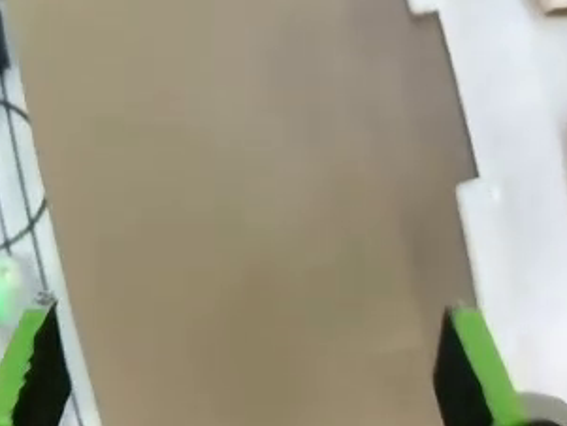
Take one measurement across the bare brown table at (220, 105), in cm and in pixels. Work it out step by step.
Real span ≈ 26.9 cm
Endpoints: (35, 145), (446, 57)
Apparent span = sqrt((446 - 35)^2 + (145 - 57)^2) = 420 px
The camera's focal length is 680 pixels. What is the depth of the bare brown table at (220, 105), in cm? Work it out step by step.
Distance from the camera = focal length * real span / apparent span = 680 * 26.9 / 420 = 43.6 cm
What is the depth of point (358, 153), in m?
0.40
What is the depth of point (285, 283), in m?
0.41
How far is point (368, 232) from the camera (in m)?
0.40
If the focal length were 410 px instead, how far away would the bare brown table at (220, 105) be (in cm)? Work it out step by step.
Distance from the camera = focal length * real span / apparent span = 410 * 26.9 / 420 = 26.3 cm
